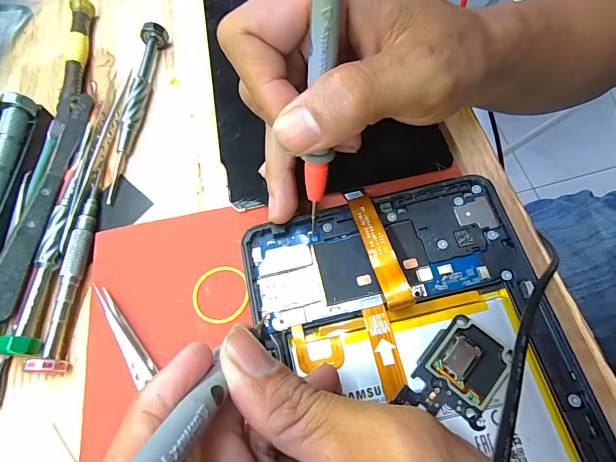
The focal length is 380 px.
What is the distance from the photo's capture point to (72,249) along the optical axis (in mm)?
196

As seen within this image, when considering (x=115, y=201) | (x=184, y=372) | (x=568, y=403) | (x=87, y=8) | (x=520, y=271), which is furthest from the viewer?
(x=87, y=8)

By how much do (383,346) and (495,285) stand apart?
0.186 ft

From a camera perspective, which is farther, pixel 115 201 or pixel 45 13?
pixel 45 13

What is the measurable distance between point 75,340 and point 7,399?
38 mm

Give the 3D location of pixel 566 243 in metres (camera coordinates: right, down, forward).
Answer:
(0.208, 0.010, 0.307)

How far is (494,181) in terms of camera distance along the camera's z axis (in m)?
0.20

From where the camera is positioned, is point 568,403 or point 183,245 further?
point 183,245

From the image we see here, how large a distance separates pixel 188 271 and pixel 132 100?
12.2 cm

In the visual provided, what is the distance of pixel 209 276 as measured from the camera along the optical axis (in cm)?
18.6

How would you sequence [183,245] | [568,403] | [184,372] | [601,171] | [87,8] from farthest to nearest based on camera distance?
[601,171]
[87,8]
[183,245]
[568,403]
[184,372]

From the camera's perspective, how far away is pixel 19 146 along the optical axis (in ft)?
0.72

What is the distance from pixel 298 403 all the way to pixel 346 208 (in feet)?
0.33

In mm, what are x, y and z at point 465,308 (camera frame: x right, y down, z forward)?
(68, 34, 165)

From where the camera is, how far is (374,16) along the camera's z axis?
132 millimetres

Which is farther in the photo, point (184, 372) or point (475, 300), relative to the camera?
point (475, 300)

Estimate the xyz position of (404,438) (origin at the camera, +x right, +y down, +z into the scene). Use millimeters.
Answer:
(24, 50, 93)

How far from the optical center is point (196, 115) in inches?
9.37

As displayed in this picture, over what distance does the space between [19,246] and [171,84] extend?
132 millimetres

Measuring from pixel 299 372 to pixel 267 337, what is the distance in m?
0.02

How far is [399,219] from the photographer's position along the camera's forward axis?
0.18 m

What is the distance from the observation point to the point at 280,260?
0.595 ft

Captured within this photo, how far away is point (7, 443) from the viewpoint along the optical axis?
171mm
